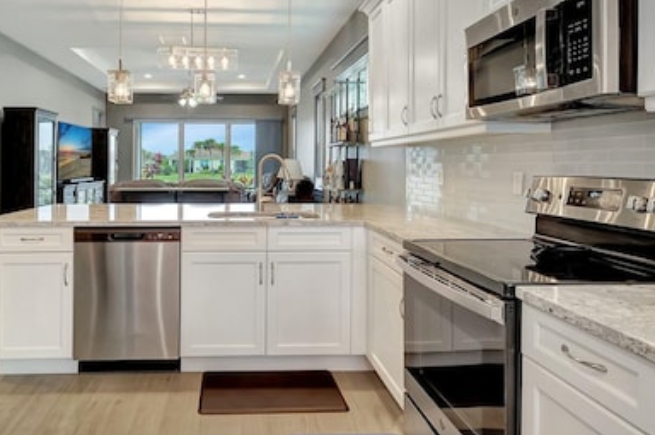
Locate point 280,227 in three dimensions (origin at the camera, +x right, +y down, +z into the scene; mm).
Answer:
(-280, 53, 2985)

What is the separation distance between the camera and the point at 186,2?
4.79 meters

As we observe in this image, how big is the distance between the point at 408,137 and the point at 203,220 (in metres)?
1.25

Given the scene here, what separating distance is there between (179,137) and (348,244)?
9586 mm

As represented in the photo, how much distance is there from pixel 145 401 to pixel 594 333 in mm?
2171

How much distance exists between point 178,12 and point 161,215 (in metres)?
2.97

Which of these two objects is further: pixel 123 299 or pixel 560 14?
pixel 123 299

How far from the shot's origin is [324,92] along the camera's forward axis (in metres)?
7.05

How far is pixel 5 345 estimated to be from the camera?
8.90 ft

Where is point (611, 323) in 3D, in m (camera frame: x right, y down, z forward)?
(0.56, 0.21, 1.18)

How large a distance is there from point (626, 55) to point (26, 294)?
286 cm

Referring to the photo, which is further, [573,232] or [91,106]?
[91,106]

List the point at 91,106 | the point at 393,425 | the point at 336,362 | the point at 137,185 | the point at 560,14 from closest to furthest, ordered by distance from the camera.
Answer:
the point at 560,14 → the point at 393,425 → the point at 336,362 → the point at 137,185 → the point at 91,106

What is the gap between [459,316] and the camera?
5.86ft

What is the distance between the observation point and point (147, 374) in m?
2.96

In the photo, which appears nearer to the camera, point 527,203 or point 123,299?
point 527,203

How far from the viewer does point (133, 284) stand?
2848mm

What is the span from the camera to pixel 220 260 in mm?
2934

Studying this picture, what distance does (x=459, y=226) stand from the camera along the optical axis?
287cm

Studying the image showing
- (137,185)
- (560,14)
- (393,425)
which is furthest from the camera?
(137,185)

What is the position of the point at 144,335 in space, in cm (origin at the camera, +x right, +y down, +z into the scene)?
(-104, 66, 290)

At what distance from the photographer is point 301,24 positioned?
5.73 metres

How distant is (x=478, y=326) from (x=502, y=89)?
89 centimetres
